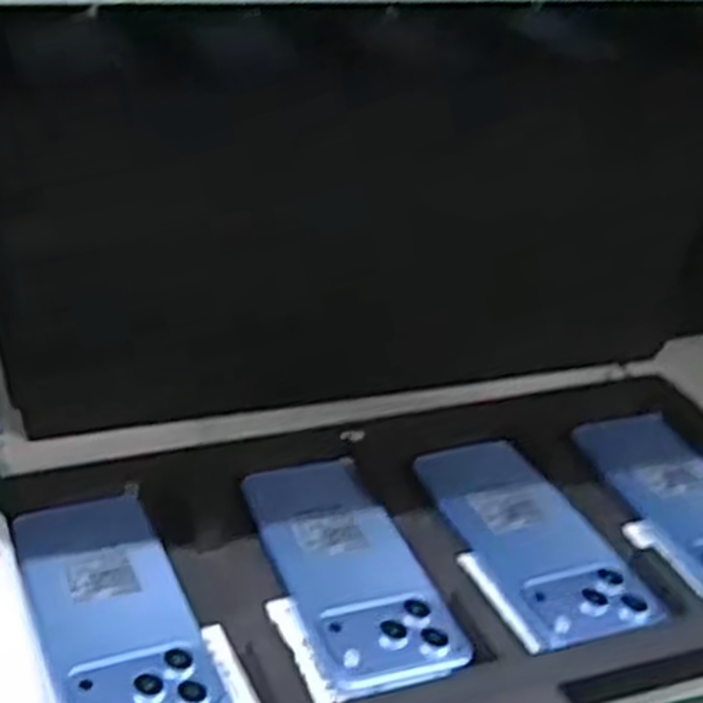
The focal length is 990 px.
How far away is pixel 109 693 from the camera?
42.5 centimetres

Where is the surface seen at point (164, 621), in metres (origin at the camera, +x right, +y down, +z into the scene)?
(-0.091, 0.132, 0.467)

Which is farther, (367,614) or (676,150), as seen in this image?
(676,150)

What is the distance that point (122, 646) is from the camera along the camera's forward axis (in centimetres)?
44.7

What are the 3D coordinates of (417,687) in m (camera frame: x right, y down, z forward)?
(0.032, 0.163, 0.473)

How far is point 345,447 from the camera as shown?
23.49 inches

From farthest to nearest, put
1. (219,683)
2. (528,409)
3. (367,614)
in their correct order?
1. (528,409)
2. (367,614)
3. (219,683)

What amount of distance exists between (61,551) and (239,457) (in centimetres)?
12.5

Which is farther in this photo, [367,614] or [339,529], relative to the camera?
[339,529]

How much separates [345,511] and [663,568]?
173mm

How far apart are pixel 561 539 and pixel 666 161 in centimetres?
29.1

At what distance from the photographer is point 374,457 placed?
0.60 metres

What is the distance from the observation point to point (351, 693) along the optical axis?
1.525 ft

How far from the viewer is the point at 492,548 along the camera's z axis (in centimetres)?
55.6

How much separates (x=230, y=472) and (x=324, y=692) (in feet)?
0.50

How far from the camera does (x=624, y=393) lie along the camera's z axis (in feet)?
2.23

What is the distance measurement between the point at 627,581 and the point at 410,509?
122 millimetres

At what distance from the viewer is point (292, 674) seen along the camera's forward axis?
1.536ft

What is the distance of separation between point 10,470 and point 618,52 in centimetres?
47.5

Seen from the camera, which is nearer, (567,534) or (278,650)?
(278,650)

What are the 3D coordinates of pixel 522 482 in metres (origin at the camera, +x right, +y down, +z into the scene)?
(0.101, 0.080, 0.608)

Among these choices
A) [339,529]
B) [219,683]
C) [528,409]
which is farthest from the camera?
[528,409]

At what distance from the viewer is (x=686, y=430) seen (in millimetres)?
667
